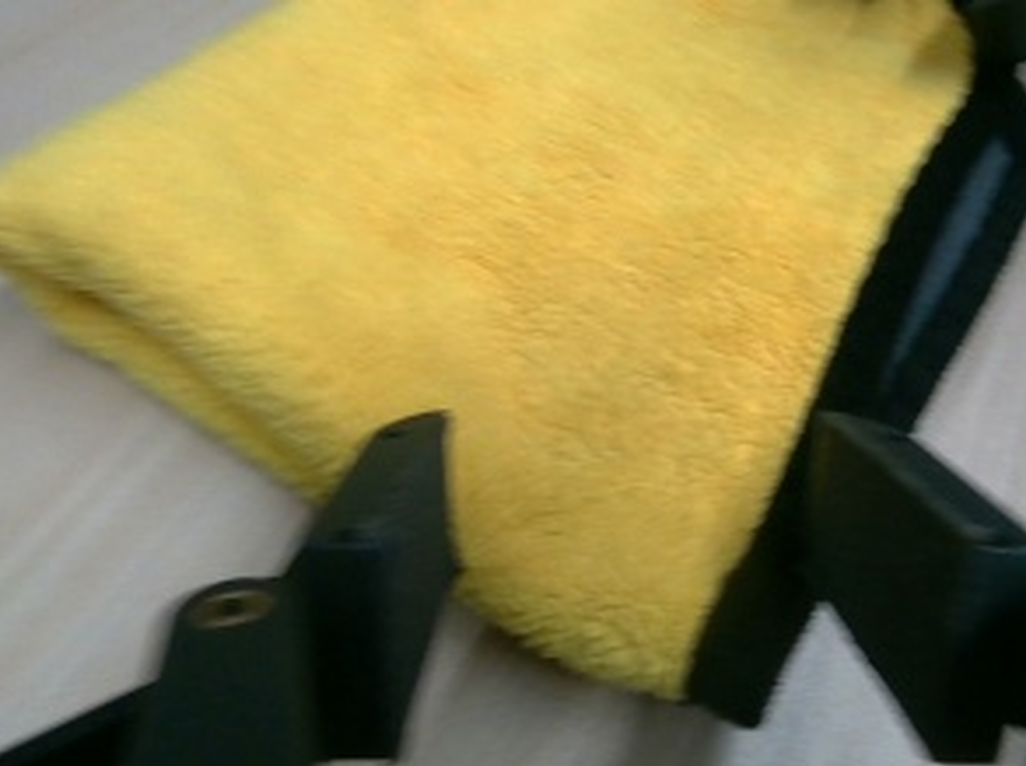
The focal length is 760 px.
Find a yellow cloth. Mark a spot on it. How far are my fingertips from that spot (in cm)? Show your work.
Where the fingertips would meet: at (632, 470), depth ≈ 11.4 cm
Yellow cloth: at (513, 215), depth ≈ 15.2 cm
Forward = object depth - fingertip depth = 15.2 - 11.4 = 3.8 cm
Right of the fingertips ≈ -2.0 cm
Down from the fingertips ≈ -4.8 cm
Straight-line distance = sqrt(forward^2 + right^2 + down^2) = sqrt(3.8^2 + (-2.0)^2 + (-4.8)^2) = 6.4 cm
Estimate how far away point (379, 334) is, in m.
0.134
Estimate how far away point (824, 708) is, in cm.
12.1
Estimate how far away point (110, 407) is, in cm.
13.4
